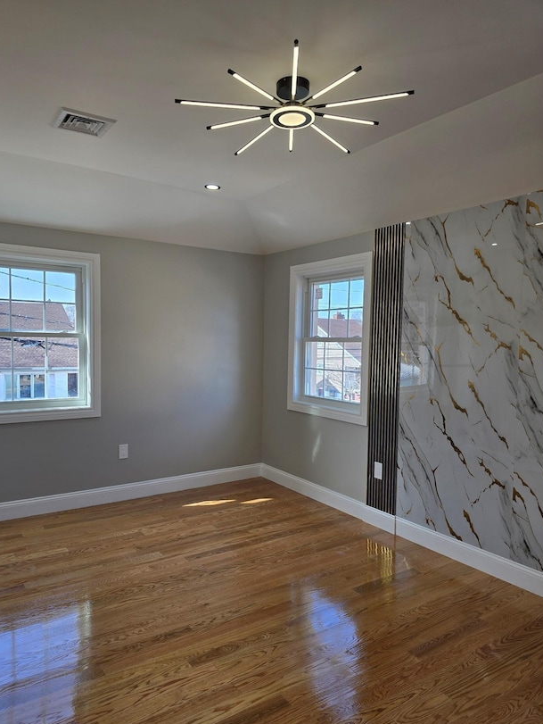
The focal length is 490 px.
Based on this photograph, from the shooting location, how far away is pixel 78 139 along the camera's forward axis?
9.33 feet

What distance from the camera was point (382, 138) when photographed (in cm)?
278

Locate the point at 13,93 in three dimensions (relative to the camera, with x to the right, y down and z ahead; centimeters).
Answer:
(-121, -126, 229)

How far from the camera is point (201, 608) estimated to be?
2604mm

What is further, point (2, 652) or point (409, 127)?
point (409, 127)

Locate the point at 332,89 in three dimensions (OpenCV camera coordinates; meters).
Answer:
(0.28, -1.25, 2.26)

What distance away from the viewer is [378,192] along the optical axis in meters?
3.34

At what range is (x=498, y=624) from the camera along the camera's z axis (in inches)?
97.8

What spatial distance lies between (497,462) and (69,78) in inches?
120

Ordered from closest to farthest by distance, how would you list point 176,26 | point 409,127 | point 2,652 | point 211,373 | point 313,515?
1. point 176,26
2. point 2,652
3. point 409,127
4. point 313,515
5. point 211,373

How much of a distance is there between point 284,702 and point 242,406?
3.23 metres

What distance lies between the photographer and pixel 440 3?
1.66 metres

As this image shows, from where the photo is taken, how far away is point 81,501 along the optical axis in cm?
407

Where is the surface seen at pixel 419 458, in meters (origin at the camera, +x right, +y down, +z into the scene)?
(1.06, 0.69, 3.49)

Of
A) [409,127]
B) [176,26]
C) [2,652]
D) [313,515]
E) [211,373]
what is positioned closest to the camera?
[176,26]

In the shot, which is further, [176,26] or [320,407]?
[320,407]

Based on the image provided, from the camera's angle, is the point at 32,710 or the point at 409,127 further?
the point at 409,127

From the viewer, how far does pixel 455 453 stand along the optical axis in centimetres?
324

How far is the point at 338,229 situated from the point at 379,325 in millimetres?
870

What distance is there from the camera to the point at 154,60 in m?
2.01

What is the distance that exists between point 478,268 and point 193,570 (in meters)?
2.60

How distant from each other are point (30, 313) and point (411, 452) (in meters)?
3.17

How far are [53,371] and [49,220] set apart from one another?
1.22 metres
